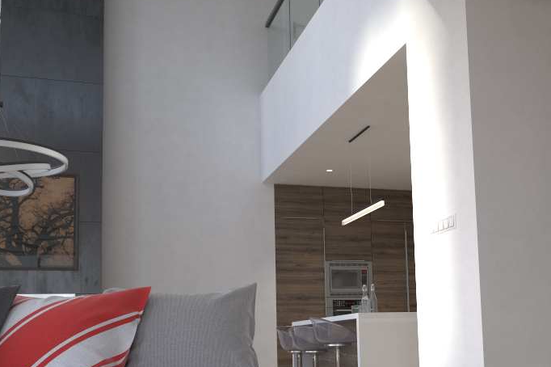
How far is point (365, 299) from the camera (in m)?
5.874
